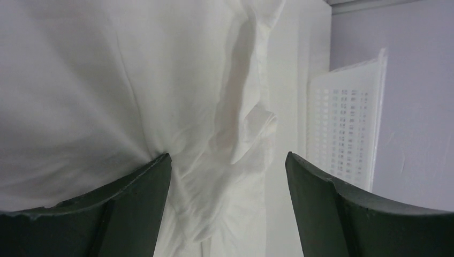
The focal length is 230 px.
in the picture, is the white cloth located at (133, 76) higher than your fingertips Yes.
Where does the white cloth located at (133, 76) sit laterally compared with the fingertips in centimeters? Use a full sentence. Taken left-right from the claw, the white cloth is located 4.9 centimeters left.
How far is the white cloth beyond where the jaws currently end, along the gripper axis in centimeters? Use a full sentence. In the gripper's forward direction, the gap from the tips to the white cloth measures 1.8 centimeters.
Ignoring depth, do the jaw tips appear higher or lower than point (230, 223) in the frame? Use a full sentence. In the frame, the jaw tips appear higher than point (230, 223).
